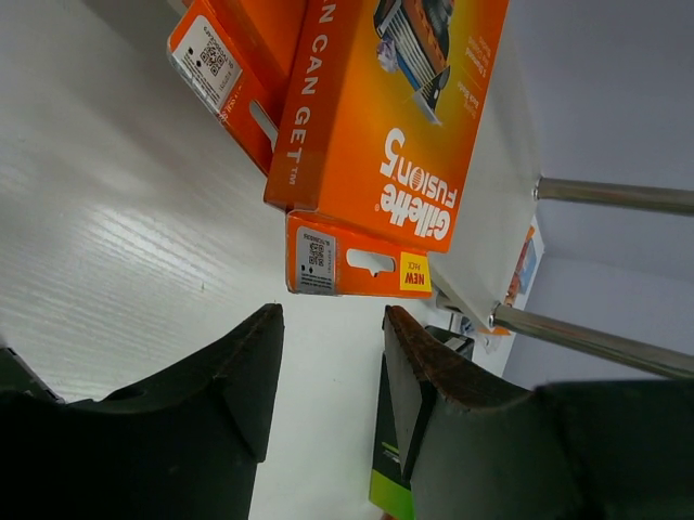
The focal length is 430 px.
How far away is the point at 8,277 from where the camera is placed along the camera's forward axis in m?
0.158

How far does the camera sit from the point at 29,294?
0.165 m

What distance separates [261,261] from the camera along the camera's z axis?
0.260 m

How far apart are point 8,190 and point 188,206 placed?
0.240ft

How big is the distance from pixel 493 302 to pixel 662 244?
42.8cm

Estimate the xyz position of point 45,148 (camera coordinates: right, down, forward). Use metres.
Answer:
(-0.115, -0.044, 0.159)

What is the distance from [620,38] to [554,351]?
59.0 centimetres

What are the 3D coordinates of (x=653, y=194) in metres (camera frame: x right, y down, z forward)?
(0.298, -0.071, 0.413)

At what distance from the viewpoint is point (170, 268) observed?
0.211m

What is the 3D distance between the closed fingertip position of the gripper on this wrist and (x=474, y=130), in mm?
107

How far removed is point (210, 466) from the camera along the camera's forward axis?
67 millimetres

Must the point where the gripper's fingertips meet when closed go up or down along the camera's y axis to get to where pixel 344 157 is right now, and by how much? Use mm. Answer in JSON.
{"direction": "up", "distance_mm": 49}

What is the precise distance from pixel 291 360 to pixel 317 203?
0.202 m

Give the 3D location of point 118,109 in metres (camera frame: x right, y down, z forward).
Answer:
(-0.097, -0.065, 0.176)

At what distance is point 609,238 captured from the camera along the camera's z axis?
28.87 inches

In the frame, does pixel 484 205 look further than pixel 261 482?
Yes

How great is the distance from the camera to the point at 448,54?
0.160 meters

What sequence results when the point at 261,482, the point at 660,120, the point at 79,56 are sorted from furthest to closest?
1. the point at 660,120
2. the point at 79,56
3. the point at 261,482

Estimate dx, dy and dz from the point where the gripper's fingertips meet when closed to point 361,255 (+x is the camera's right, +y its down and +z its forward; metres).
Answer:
(0.010, -0.020, 0.015)

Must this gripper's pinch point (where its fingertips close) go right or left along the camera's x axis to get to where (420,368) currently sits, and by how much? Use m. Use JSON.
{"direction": "right", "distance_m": 0.020}

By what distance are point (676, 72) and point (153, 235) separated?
0.481 m

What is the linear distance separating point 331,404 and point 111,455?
326 millimetres

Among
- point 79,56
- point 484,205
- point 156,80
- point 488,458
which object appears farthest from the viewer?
point 484,205

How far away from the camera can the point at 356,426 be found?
39.8 centimetres

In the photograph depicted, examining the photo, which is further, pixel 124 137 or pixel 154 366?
pixel 154 366

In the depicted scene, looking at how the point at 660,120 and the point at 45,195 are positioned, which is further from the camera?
the point at 660,120

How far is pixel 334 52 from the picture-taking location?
12.3 cm
